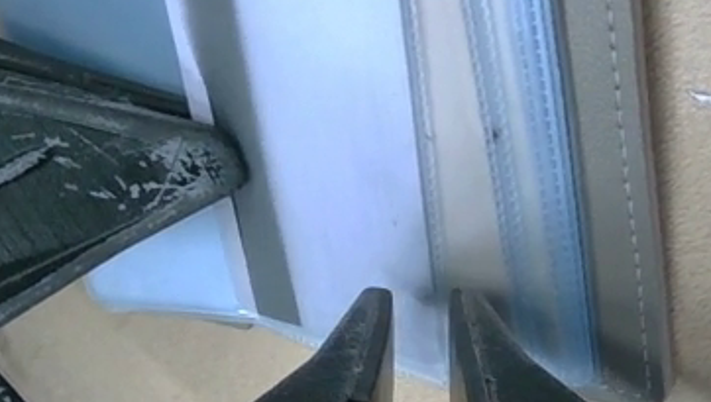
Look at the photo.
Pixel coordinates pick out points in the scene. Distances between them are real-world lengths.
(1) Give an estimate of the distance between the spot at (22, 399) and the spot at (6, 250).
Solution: 173 mm or so.
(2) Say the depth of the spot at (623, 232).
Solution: Estimated at 131 mm.
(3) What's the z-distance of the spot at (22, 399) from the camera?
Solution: Looks like 320 mm.
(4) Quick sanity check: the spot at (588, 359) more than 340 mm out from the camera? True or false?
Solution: false
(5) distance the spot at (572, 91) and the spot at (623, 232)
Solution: About 24 mm, straight-line.
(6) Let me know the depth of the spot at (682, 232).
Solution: 130 mm from the camera.
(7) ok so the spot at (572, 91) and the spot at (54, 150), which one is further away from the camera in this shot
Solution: Looks like the spot at (54, 150).
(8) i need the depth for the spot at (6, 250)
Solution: About 169 mm from the camera.
